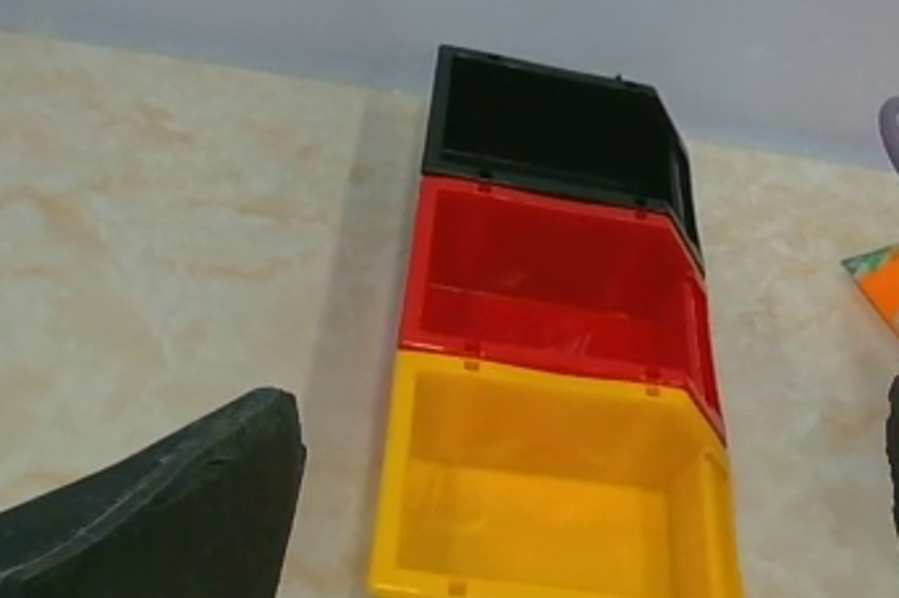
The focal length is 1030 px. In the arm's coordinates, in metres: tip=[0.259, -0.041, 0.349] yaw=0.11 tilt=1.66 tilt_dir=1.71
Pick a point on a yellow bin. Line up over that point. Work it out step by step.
Yellow bin: at (554, 518)
Where the gripper would land: below the picture
Offset right in the picture ≈ 0.063 m
Offset up in the picture ≈ 0.190 m
Picture right, in the arm's axes = (cos(yaw), sin(yaw)) = (cos(0.11), sin(0.11)) = (0.994, 0.110)
Picture up, in the arm's axes = (-sin(yaw), cos(yaw)) = (-0.110, 0.994)
Move = offset right × picture right + offset up × picture up = 0.063 × (0.994, 0.110) + 0.190 × (-0.110, 0.994) = (0.042, 0.196) m
Target = tip + move = (0.259, -0.041) + (0.042, 0.196) = (0.301, 0.155) m
Distance to move = √(0.042² + 0.196²) = 0.200 m
Lined up before moving (within 0.02 m)? 0.200 ≥ 0.02, so no
